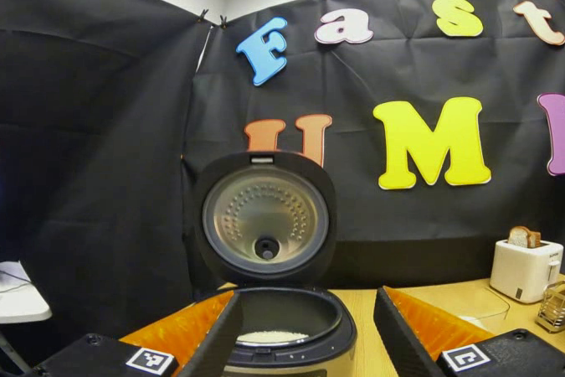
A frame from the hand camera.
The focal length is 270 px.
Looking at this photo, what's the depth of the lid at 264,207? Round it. The camera is 40 centimeters from the lid at 264,207.
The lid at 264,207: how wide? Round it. Approximately 22 centimeters.
